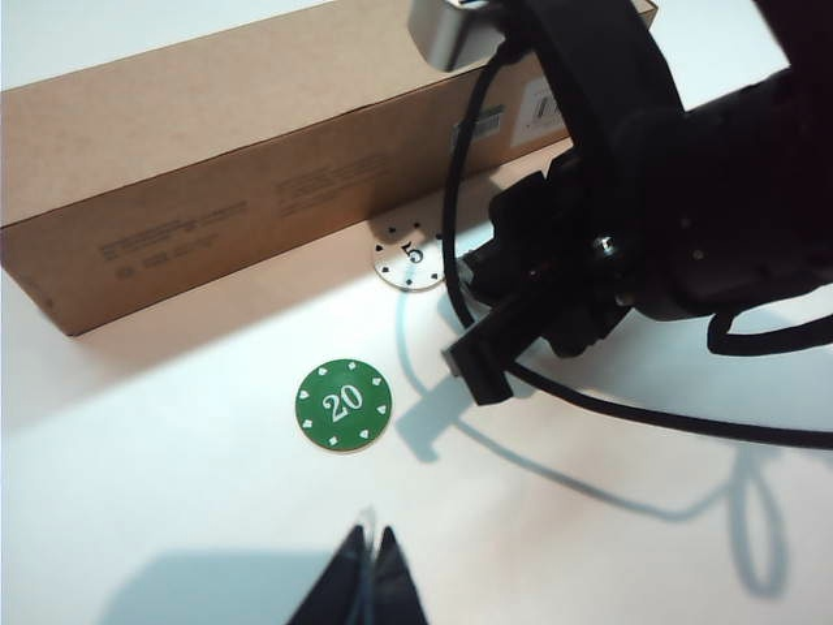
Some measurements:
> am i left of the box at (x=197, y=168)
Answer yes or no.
no
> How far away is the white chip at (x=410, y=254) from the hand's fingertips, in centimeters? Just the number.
19.4
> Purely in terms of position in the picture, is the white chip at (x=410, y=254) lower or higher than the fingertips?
higher
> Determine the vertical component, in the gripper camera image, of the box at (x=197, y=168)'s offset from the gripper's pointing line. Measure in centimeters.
2.3 up
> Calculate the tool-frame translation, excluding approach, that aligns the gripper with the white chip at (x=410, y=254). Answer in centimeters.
0.1 left and 3.1 down
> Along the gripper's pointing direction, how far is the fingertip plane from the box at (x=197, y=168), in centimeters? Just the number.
14.2
